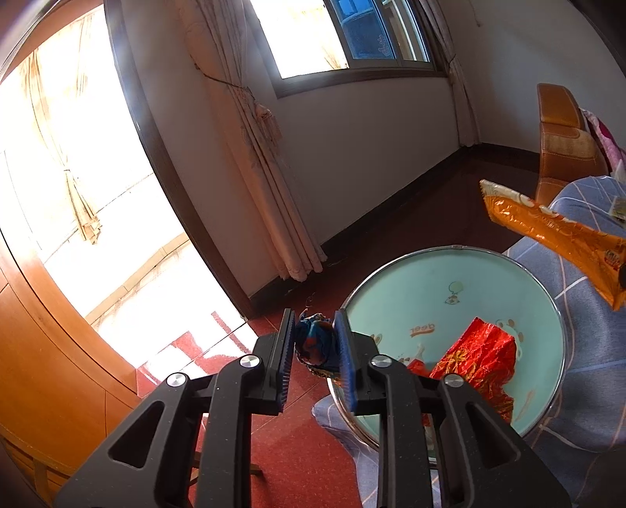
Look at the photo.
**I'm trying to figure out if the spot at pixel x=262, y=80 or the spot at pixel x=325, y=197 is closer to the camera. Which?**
The spot at pixel x=262, y=80.

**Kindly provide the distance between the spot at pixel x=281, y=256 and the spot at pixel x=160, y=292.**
133.8cm.

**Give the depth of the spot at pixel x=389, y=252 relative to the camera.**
123.1cm.

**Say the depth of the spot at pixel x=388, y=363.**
7.4cm.

